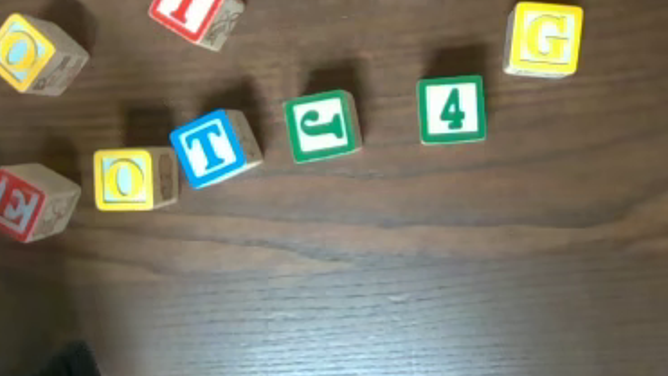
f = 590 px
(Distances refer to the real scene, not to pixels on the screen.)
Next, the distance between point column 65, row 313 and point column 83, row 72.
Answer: About 13.5 centimetres.
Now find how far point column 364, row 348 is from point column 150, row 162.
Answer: About 14.6 centimetres.
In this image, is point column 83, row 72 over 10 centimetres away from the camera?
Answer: Yes.
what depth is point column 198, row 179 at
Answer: About 28.9 centimetres.
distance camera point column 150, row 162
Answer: About 29.3 centimetres.
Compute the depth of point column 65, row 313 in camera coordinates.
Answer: About 34.2 centimetres.
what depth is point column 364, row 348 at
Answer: About 31.5 centimetres.
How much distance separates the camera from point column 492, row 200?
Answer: About 29.6 centimetres.
